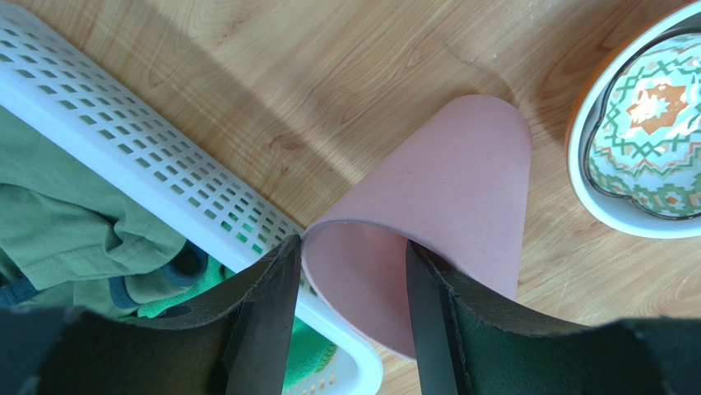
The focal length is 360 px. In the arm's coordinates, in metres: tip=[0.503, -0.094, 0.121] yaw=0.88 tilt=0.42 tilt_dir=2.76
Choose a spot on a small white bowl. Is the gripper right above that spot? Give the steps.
Small white bowl: pixel (614, 210)
Where the gripper would land: (376, 155)
Gap right in the image ~ 0.130 m
Gap up in the image ~ -0.003 m
Image right, in the arm's axes = (cos(yaw), sin(yaw)) = (cos(0.88), sin(0.88)) = (0.637, 0.771)
Image up, in the arm's axes = (-sin(yaw), cos(yaw)) = (-0.771, 0.637)
Move = gap right * image right + gap up * image up = 0.130 * (0.637, 0.771) + (-0.003) * (-0.771, 0.637) = (0.085, 0.098) m
New position = tip + move = (0.503, -0.094) + (0.085, 0.098) = (0.588, 0.004) m
Distance to move = sqrt(0.085**2 + 0.098**2) = 0.130 m
Lined up (within 0.02 m)? 0.130 >= 0.02, so no
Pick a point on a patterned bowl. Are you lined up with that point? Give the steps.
Patterned bowl: pixel (631, 137)
Where the gripper would land: (376, 155)
Gap right in the image ~ 0.148 m
Gap up in the image ~ 0.025 m
Image right, in the arm's axes = (cos(yaw), sin(yaw)) = (cos(0.88), sin(0.88)) = (0.637, 0.771)
Image up, in the arm's axes = (-sin(yaw), cos(yaw)) = (-0.771, 0.637)
Move = gap right * image right + gap up * image up = 0.148 * (0.637, 0.771) + 0.025 * (-0.771, 0.637) = (0.075, 0.130) m
New position = tip + move = (0.503, -0.094) + (0.075, 0.130) = (0.578, 0.036) m
Distance to move = sqrt(0.075**2 + 0.130**2) = 0.150 m
Lined up (within 0.02 m)? 0.150 >= 0.02, so no
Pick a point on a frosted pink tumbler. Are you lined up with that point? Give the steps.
Frosted pink tumbler: pixel (438, 197)
Where the gripper would land: (376, 155)
Gap right in the image ~ 0.032 m
Gap up in the image ~ 0.026 m (measured in the arm's xy plane; from this camera angle, the point appears below the landing spot)
Image right, in the arm's axes = (cos(yaw), sin(yaw)) = (cos(0.88), sin(0.88)) = (0.637, 0.771)
Image up, in the arm's axes = (-sin(yaw), cos(yaw)) = (-0.771, 0.637)
Move = gap right * image right + gap up * image up = 0.032 * (0.637, 0.771) + 0.026 * (-0.771, 0.637) = (0.000, 0.041) m
New position = tip + move = (0.503, -0.094) + (0.000, 0.041) = (0.503, -0.053) m
Distance to move = sqrt(0.000**2 + 0.041**2) = 0.041 m
Lined up (within 0.02 m)? 0.041 >= 0.02, so no
